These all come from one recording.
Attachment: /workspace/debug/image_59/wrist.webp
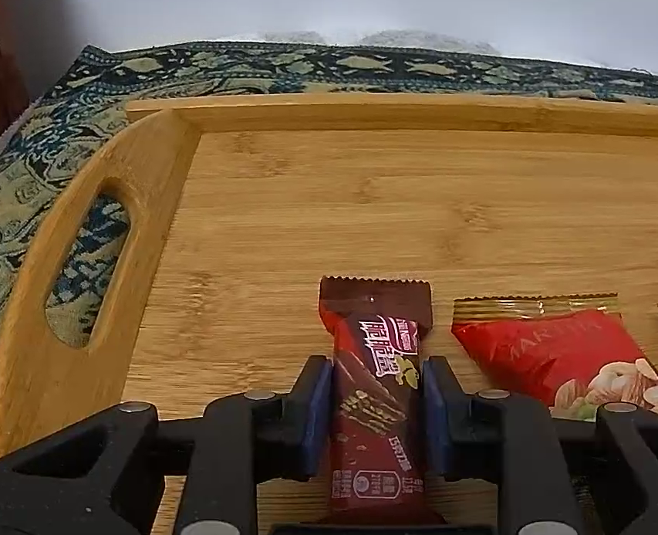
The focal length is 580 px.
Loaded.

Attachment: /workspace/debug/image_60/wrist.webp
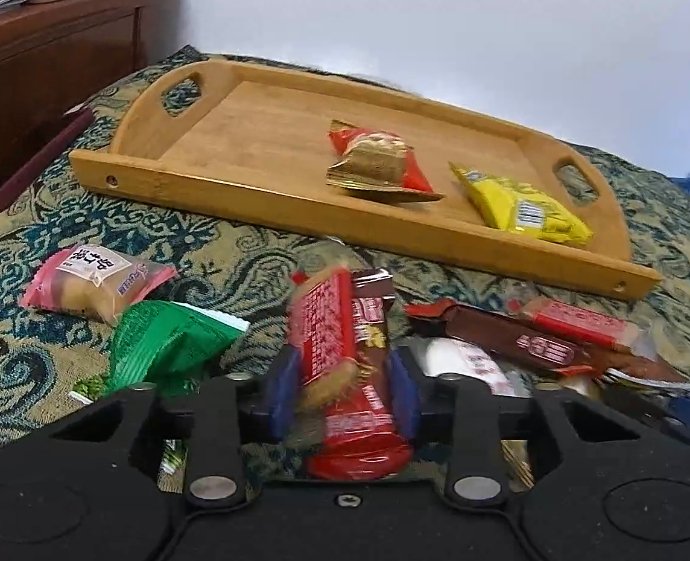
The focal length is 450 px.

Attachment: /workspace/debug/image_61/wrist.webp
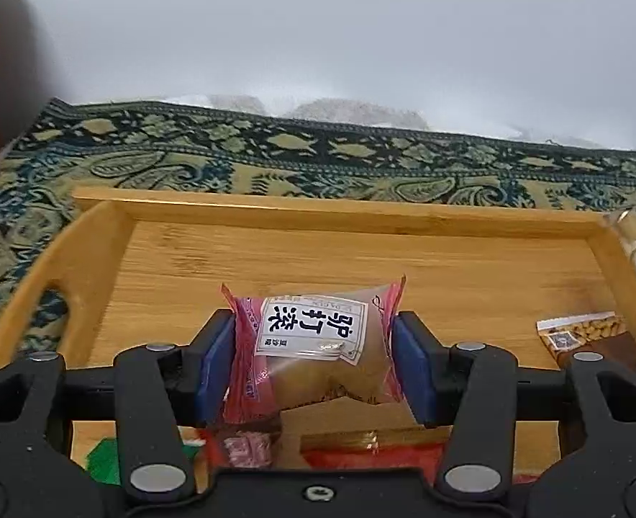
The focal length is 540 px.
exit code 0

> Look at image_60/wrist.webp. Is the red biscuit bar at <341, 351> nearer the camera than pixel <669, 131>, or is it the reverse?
The red biscuit bar at <341, 351>.
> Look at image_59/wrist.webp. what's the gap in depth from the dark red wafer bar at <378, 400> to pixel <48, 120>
220 mm.
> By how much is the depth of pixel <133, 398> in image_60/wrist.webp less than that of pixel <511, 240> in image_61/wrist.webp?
246 mm.
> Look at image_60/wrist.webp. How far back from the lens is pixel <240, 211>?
244 mm.
